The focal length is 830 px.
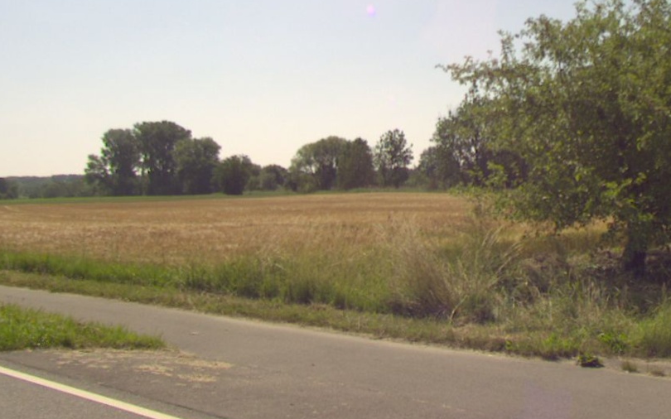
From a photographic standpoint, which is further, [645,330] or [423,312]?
[423,312]

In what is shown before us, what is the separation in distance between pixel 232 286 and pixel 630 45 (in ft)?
26.0

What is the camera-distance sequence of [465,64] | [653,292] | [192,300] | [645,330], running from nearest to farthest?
[645,330]
[653,292]
[192,300]
[465,64]

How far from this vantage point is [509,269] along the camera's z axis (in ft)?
39.0

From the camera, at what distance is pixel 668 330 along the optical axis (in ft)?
27.9

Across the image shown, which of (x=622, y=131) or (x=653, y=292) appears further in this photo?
(x=622, y=131)

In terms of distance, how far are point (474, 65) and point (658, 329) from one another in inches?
289

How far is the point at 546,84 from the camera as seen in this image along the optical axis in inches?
530

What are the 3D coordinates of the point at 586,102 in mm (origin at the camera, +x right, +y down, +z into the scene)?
(3951, -1630, 12646)

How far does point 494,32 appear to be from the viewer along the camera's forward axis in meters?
13.6

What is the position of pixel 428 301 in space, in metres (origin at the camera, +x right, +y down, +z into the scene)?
(1.21, 1.15, 10.61)

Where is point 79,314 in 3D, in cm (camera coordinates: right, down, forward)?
(-386, 155, 1302)

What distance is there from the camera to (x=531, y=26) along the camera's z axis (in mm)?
13032

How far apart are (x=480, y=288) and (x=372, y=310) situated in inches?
67.1

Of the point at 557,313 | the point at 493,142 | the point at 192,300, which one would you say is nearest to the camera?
the point at 557,313

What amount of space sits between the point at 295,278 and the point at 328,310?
129cm

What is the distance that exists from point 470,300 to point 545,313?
0.97 m

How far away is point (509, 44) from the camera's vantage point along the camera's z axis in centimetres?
1338

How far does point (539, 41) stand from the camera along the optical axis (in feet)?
50.5

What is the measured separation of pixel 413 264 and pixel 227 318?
9.59 feet

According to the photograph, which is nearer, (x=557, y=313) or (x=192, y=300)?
(x=557, y=313)

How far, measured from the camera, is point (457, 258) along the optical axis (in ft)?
40.0

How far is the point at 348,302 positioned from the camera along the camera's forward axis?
11.9m
